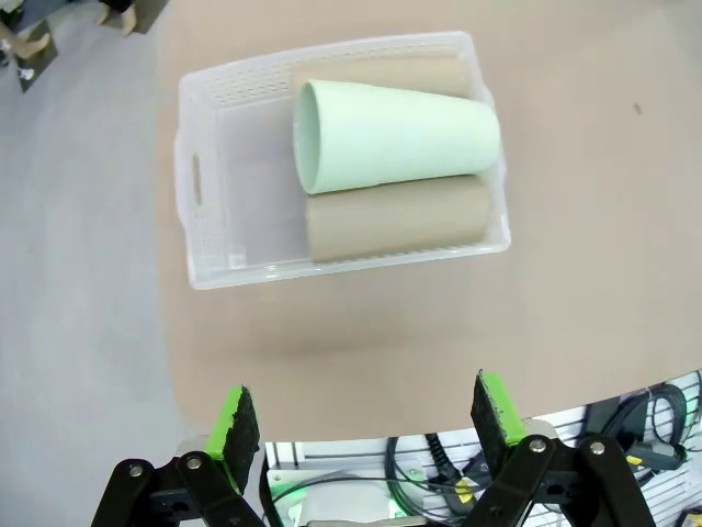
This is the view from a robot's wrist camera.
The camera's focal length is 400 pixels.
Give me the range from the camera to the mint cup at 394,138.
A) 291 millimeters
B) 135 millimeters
A) 291 millimeters
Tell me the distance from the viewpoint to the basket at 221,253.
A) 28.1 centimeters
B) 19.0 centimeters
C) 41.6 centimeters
C) 41.6 centimeters
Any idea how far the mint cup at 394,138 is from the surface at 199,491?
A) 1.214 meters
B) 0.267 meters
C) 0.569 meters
B) 0.267 meters
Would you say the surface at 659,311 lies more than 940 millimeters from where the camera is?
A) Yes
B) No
B) No
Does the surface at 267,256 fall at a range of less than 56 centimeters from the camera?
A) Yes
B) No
A) Yes
